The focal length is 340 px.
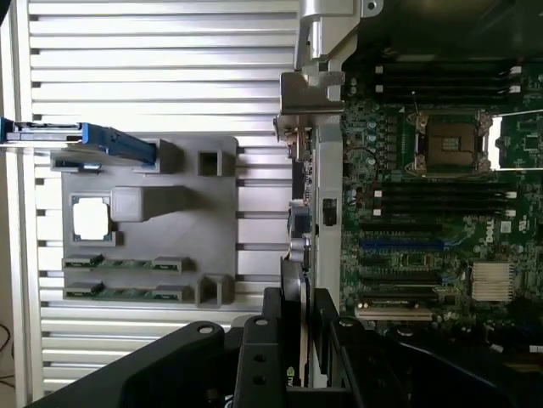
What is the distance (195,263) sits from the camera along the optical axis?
41.4cm

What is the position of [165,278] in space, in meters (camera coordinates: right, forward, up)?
(-0.131, 0.413, -0.087)

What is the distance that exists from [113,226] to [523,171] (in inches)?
19.27

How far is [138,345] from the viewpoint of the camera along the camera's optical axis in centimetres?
42.9

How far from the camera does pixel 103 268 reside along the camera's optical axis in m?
0.399

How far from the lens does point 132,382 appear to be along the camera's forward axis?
78 millimetres

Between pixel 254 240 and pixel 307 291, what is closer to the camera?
pixel 307 291

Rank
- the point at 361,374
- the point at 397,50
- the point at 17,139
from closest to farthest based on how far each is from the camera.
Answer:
the point at 361,374 → the point at 17,139 → the point at 397,50

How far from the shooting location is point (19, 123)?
0.848 feet

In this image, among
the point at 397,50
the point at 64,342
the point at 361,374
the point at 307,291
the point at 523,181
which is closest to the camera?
the point at 361,374

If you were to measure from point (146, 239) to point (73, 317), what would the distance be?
14.8 cm

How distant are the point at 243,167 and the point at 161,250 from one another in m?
0.145

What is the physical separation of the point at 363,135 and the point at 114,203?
0.270 m

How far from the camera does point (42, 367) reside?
0.440 m

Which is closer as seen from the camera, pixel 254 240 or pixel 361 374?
pixel 361 374

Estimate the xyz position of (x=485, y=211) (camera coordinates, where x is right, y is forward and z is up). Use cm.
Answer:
(24.5, 37.8, -0.4)

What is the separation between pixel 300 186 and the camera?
391 millimetres

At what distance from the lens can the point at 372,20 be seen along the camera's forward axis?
0.785ft

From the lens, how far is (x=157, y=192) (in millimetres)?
312

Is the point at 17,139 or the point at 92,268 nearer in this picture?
the point at 17,139

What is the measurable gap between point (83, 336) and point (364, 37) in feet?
1.593

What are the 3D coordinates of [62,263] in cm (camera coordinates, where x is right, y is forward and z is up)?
(-24.8, 39.3, -6.5)

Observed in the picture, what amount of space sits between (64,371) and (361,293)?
0.400 m
